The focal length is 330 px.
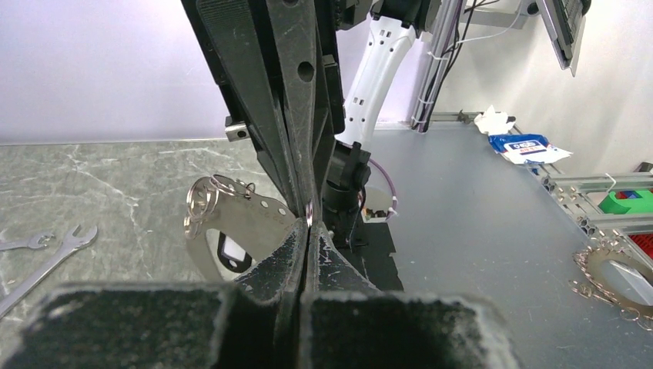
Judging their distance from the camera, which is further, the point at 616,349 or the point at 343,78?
the point at 343,78

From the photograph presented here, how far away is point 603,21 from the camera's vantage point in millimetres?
1017

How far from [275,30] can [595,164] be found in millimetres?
1833

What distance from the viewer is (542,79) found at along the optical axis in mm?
1080

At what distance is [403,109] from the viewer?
842 millimetres

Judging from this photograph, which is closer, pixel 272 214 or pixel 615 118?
pixel 272 214

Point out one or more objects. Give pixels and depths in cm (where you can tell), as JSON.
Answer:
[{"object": "keyring", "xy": [309, 214]}, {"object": "flat silver metal tag", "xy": [239, 224], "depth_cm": 16.3}]

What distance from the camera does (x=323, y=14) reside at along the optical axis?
178mm

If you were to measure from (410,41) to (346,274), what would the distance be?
1.570 ft

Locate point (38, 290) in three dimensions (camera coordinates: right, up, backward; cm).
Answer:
(-40.8, -14.7, -46.6)

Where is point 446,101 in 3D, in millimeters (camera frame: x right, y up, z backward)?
(349, 248, -960)

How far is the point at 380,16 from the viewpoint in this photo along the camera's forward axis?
0.488 m

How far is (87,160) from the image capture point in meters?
0.673

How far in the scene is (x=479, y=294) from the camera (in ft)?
1.674

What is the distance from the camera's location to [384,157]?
0.747 metres

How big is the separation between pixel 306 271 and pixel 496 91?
1165 millimetres

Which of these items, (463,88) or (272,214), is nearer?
(272,214)

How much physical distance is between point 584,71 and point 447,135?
0.697 m
